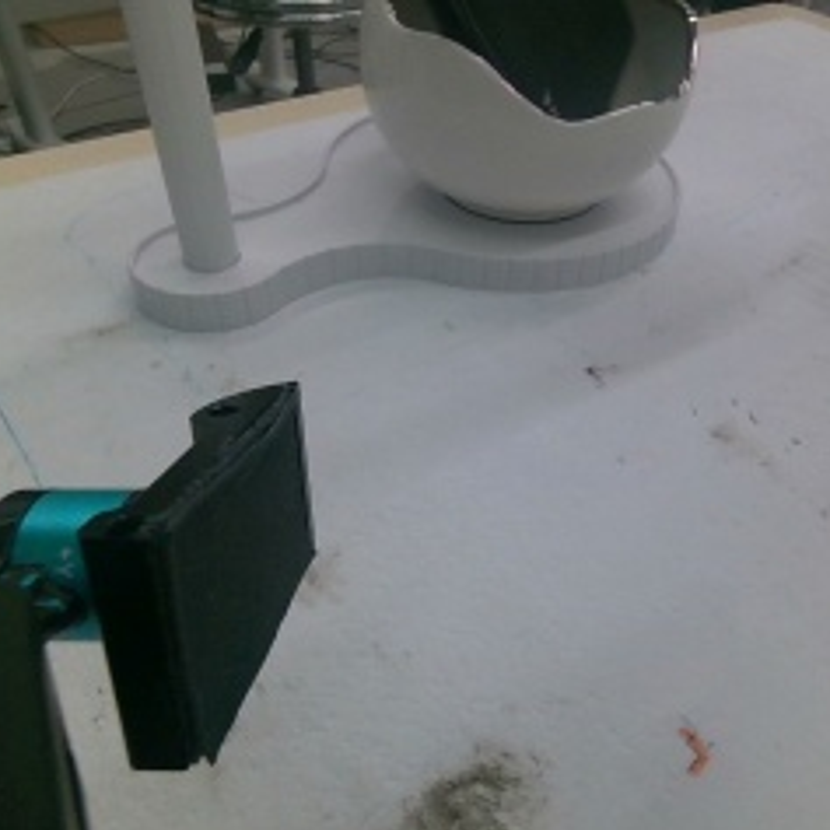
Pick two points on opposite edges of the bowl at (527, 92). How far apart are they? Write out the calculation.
Real size ≈ 11.9 cm
Edges: (372, 110), (684, 110)
Apparent size = 684 - 372 = 312 px
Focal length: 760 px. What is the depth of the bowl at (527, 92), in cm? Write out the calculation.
Depth = focal length · real size / apparent size = 760 · 11.9 / 312 = 29.0 cm
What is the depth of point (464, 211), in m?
0.323
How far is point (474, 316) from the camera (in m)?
0.293
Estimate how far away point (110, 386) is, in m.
0.247
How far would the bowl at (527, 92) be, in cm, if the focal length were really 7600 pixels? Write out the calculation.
Depth = focal length · real size / apparent size = 7600 · 11.9 / 312 = 289.9 cm
